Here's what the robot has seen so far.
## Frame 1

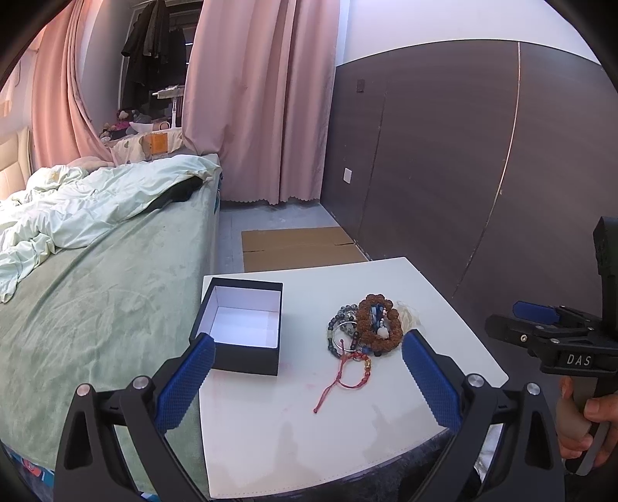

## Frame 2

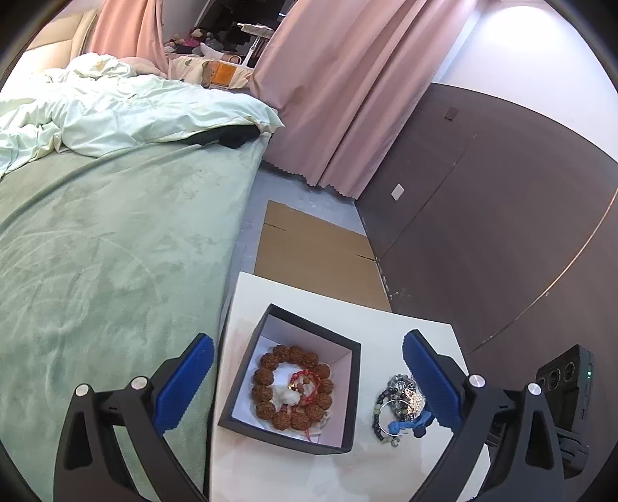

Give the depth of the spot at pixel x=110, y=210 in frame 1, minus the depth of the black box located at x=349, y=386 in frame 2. 12.6 inches
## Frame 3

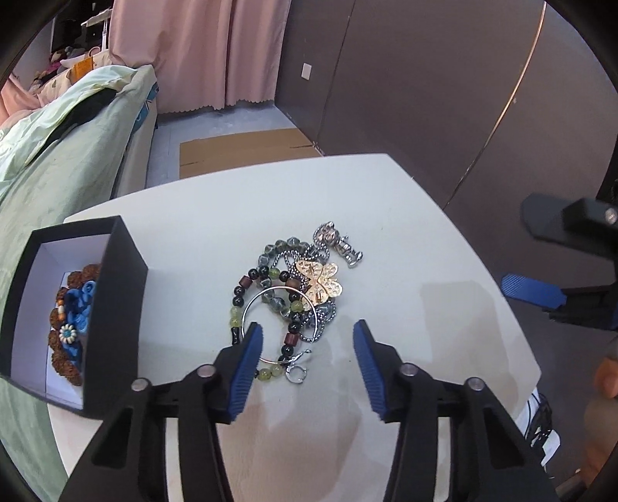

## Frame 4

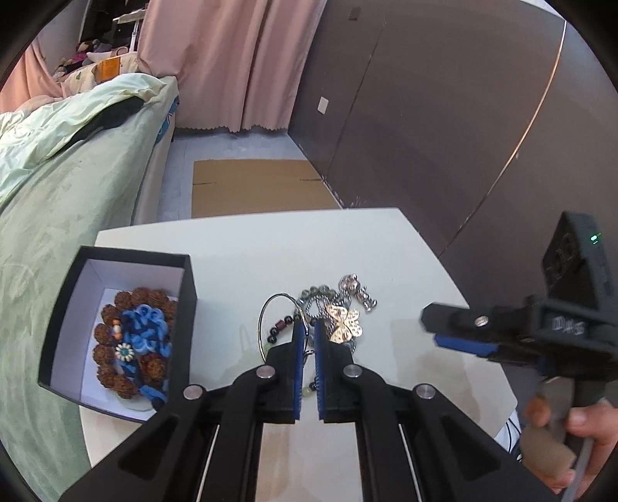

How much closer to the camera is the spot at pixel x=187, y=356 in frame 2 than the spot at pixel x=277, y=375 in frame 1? 7.7 inches
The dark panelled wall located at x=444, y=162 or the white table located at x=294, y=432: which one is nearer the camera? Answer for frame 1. the white table
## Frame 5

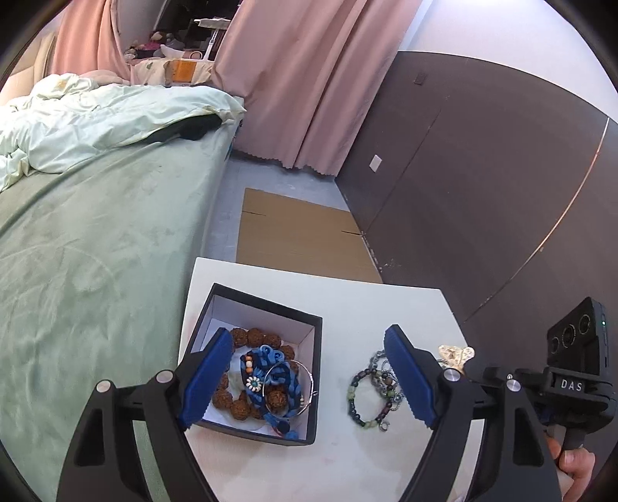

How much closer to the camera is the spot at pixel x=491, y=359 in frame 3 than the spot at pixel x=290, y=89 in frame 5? 39.9 inches
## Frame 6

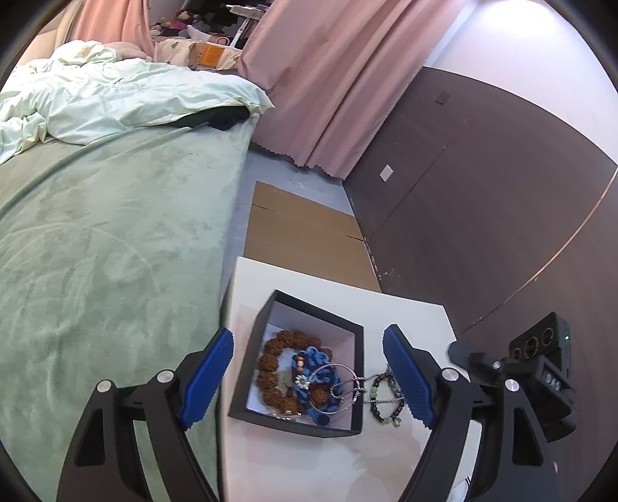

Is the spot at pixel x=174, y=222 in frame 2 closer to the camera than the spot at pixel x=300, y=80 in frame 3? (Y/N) Y
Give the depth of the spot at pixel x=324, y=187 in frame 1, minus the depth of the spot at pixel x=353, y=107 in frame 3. 42.9 inches
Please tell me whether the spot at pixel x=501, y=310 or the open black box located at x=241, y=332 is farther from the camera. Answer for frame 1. the spot at pixel x=501, y=310
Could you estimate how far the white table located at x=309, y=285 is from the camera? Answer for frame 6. 13.2 inches
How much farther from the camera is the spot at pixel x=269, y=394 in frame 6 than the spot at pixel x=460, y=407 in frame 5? 5.5 inches
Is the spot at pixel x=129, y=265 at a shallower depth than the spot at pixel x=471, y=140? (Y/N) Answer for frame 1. Y
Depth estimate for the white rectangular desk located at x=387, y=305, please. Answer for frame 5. 13.9 inches
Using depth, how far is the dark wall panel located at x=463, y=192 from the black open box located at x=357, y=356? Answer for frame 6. 37.3 inches
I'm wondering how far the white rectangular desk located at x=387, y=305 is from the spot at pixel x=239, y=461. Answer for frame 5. 11.6 inches
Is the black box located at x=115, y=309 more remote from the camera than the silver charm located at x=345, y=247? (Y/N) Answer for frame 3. N
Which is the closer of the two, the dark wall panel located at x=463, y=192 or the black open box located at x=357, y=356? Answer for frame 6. the black open box
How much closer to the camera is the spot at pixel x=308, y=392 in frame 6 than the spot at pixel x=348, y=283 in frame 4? 1.5 inches
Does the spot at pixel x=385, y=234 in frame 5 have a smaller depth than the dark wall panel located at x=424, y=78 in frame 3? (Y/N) N
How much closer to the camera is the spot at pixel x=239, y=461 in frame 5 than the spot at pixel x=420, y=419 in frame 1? 3.2 inches
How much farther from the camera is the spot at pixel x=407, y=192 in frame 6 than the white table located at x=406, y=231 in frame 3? 36.3 inches
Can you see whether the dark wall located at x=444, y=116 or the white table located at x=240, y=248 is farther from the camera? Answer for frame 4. the dark wall
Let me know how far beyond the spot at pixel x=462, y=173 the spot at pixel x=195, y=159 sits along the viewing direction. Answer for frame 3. 17.8 inches
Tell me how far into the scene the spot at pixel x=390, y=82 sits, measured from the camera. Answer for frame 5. 46.3 inches
